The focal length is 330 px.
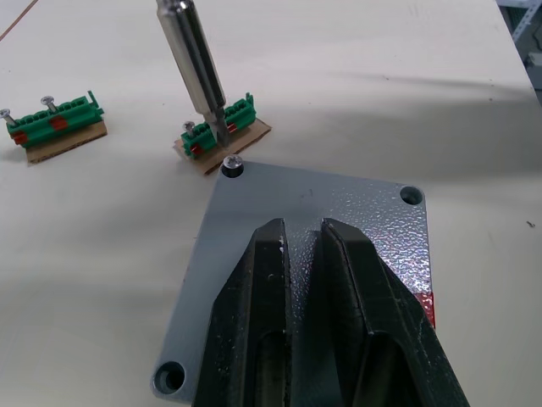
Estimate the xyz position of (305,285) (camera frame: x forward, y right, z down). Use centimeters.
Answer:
(9.1, 0.9, 2.3)

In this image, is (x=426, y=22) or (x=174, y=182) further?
(x=426, y=22)

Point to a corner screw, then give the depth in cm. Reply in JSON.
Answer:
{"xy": [233, 164], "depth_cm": 11.2}

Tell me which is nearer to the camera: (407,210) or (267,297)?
(267,297)

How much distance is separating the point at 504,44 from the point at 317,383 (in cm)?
30.1

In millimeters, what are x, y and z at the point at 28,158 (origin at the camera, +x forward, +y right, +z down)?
(184, -136, -25)

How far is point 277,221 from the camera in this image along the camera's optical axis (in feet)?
0.31

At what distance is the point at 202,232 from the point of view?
10.1 cm

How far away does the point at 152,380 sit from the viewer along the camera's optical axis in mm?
79

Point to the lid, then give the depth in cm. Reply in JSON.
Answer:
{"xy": [339, 213], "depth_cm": 10.7}

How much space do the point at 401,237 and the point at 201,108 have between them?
0.241ft

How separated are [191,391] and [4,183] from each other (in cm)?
17.0

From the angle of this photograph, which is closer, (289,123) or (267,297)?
(267,297)

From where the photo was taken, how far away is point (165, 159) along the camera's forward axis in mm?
190

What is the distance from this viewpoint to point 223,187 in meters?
0.11

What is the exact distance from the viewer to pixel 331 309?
3.22 inches

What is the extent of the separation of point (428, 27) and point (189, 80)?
0.26m

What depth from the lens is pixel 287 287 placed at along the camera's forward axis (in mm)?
67

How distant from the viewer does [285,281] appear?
68 mm
